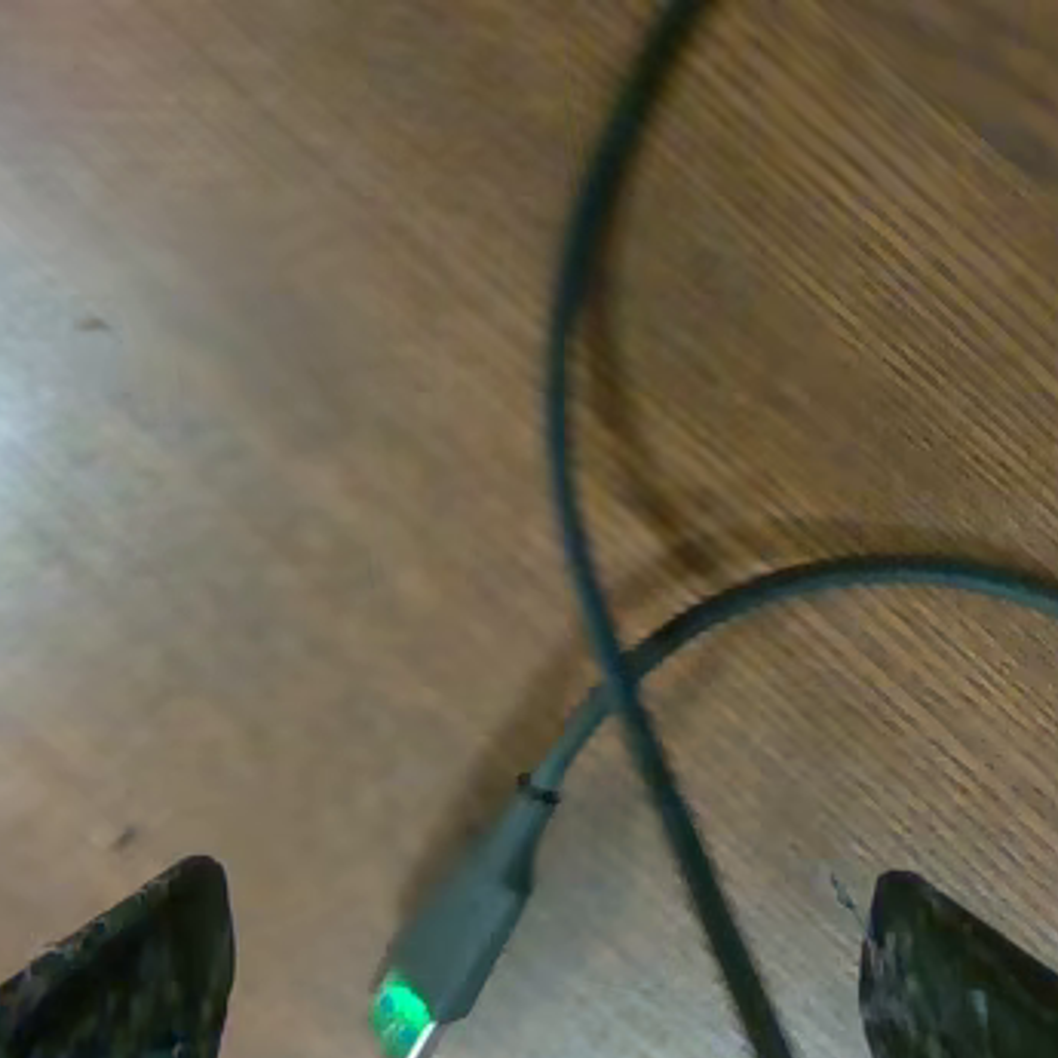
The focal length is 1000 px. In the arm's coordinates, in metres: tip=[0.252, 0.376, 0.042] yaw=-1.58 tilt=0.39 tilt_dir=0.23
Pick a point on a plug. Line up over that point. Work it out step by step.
Plug: pixel (458, 930)
Spot straight below the gripper: (590, 766)
Error right in the image ~ -0.020 m
Error up in the image ~ -0.026 m
Image right, in the arm's axes = (cos(yaw), sin(yaw)) = (cos(-1.58), sin(-1.58)) = (-0.009, -1.000)
Image up, in the arm's axes = (-sin(yaw), cos(yaw)) = (1.000, -0.009)
Move = error right * image right + error up * image up = -0.020 * (-0.009, -1.000) + (-0.026) * (1.000, -0.009) = (-0.026, 0.020) m
Goal = tip + move = (0.252, 0.376) + (-0.026, 0.020) = (0.226, 0.396) m
Distance to move = sqrt((-0.026)**2 + 0.020**2) = 0.033 m
Lined up to begin with (within 0.02 m)? 0.033 >= 0.02, so no
